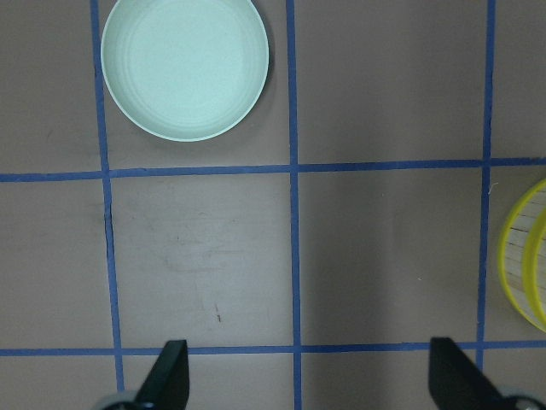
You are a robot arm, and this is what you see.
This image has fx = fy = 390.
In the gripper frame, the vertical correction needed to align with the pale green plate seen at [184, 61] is 20.0 cm up.
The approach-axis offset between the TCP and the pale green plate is 34.8 cm.
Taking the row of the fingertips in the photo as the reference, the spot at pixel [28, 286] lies above it.
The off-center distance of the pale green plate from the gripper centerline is 12.4 cm left.
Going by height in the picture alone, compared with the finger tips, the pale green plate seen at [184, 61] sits higher.
